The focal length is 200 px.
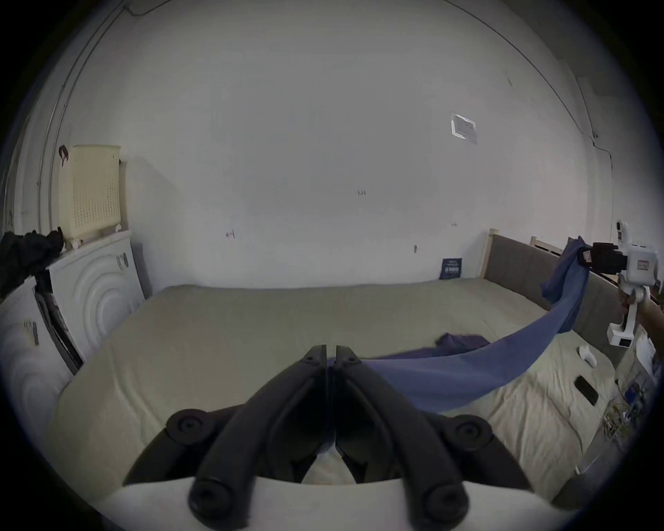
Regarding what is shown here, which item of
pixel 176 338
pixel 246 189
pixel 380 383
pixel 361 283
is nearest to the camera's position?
pixel 380 383

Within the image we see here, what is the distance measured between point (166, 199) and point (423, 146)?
4.626ft

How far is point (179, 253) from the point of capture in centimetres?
86.3

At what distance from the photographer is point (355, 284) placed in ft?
3.492

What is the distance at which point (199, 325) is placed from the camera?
0.592 meters

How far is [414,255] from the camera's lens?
106.7 centimetres

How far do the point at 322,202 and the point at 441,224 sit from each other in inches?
27.60

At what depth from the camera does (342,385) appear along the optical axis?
8.6 centimetres

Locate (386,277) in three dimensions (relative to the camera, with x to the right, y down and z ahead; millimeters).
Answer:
(306, 61, 1081)

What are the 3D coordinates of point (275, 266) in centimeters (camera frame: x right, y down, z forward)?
(-29.0, 0.0, 96.9)

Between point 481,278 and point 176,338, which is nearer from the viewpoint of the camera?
point 176,338

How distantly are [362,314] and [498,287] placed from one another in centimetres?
91.3

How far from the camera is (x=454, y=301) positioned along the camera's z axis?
0.816 meters

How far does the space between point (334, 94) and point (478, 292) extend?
1.279 m

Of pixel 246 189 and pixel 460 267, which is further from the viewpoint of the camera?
pixel 460 267

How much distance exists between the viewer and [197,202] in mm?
801

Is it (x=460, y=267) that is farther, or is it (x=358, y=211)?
(x=460, y=267)

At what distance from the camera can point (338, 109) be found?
755mm

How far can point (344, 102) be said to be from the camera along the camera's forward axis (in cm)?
74.3

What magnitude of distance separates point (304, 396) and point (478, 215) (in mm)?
1445

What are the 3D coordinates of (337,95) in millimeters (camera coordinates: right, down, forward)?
(25, -841, 725)

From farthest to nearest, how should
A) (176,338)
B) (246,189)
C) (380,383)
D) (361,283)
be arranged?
(361,283) → (246,189) → (176,338) → (380,383)

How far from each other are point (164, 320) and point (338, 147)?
106.9cm
